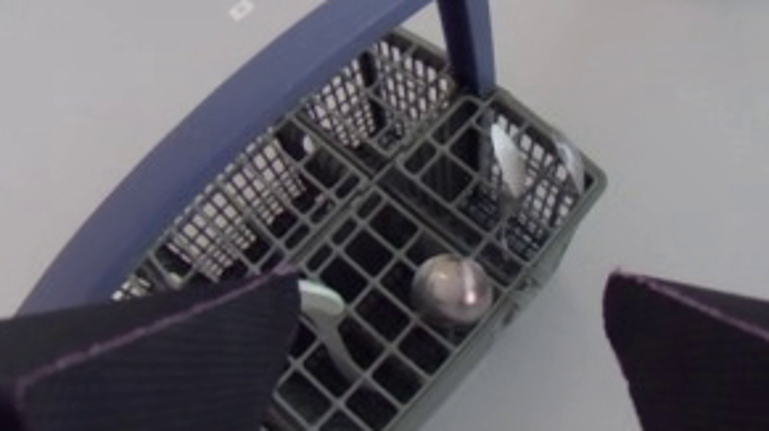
Q: How wide is the utensil at (450, 284) from the gripper's point of view? [inches] Tell me briefly.
A: Somewhere near 1.1 in.
Q: How far is the utensil at (450, 284) from the basket at (350, 191)? [inches] Tell me briefly.
A: Roughly 2.6 in.
Q: Who's closer to the camera, the utensil at (450, 284) or the basket? Tell me briefly.
A: The utensil is nearer the lens.
